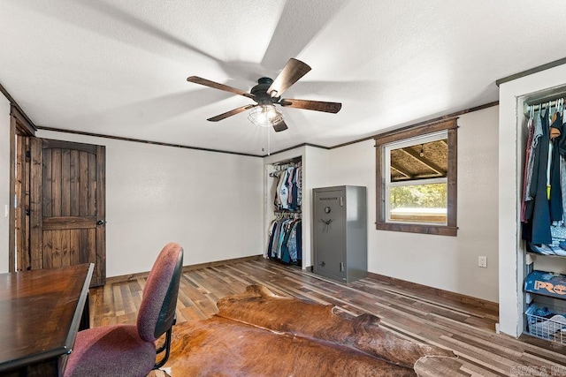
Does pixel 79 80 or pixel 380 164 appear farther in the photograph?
pixel 380 164

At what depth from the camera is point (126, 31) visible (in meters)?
1.53

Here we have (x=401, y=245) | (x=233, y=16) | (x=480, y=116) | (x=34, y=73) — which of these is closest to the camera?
(x=233, y=16)

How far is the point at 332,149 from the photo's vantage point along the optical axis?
4676 millimetres

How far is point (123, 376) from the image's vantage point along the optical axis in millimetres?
1008

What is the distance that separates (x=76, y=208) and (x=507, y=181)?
495 centimetres

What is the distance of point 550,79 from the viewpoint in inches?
76.3

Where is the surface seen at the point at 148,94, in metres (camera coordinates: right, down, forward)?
(-1.29, -0.89, 2.41)

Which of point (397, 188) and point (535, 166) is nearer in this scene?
point (535, 166)

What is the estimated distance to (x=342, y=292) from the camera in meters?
3.31

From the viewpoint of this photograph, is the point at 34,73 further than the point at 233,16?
Yes

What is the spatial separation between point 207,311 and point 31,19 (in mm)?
2731

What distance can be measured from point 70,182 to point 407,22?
13.9 ft

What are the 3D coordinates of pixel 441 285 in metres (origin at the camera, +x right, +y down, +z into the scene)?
(1.95, 1.20, 3.10)

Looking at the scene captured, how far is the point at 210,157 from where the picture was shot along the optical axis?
15.8 feet

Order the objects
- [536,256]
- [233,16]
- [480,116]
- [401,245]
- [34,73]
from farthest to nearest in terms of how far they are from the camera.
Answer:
[401,245] > [480,116] > [536,256] > [34,73] > [233,16]

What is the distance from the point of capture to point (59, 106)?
268 cm

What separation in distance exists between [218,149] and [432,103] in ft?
11.7

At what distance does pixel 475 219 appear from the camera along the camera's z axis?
284 centimetres

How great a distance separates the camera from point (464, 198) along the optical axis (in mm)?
2941

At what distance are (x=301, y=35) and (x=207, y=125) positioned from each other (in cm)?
214

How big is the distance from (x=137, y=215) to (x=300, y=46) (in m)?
3.66

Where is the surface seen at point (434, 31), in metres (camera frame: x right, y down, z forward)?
(0.92, -0.96, 1.54)
